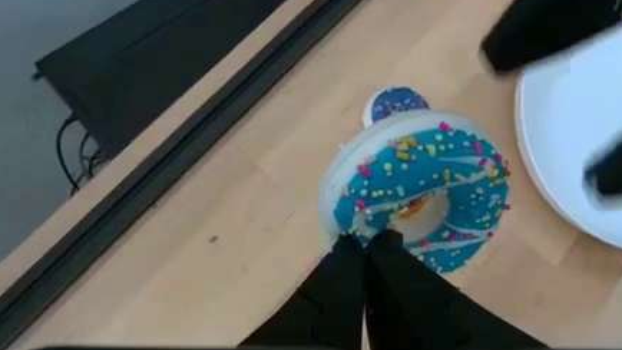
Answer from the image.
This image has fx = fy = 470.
Question: Looking at this photo, is the blue donut seen at <423, 192> farther from the camera than the spot at pixel <132, 46>? (Y/N)
Answer: N

Question: Out of the spot at pixel <594, 124> and the spot at pixel <354, 235>, which one is the farther away?
Answer: spot at pixel <594, 124>

Question: Estimate the distance between the camera and the spot at pixel <109, 43>. In m, please.
Answer: 0.652

Question: Please give distance of the spot at pixel <594, 124> from the spot at pixel <371, 313>. In m, please.
Answer: 0.347

Question: Estimate how far from the lens the spot at pixel <40, 71> is. In m, please.
Answer: 0.632

